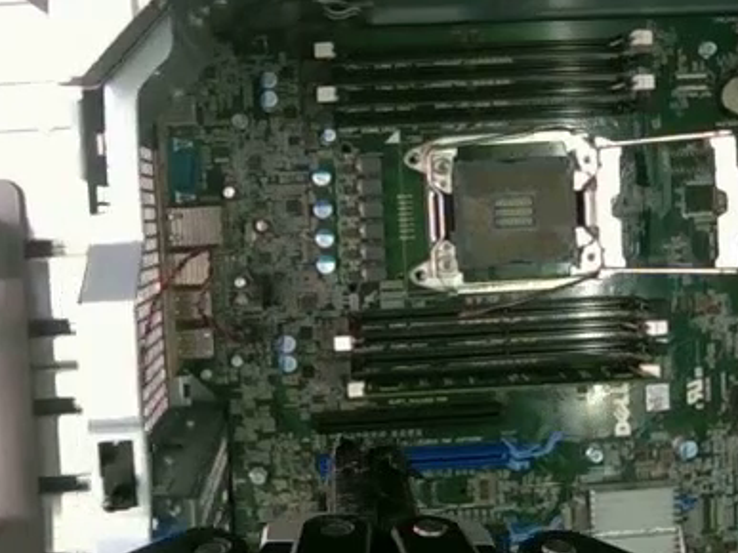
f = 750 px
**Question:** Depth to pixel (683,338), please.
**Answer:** Looks like 37.6 centimetres.

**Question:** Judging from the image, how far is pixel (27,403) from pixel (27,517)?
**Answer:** Roughly 5.9 centimetres in a straight line.

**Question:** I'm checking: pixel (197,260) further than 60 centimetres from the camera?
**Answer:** no

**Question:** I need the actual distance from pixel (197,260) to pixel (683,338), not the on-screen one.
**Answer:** About 23.7 centimetres apart.

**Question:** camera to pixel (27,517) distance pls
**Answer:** 37.4 centimetres from the camera.

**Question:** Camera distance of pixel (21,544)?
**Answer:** Maybe 36.8 centimetres.

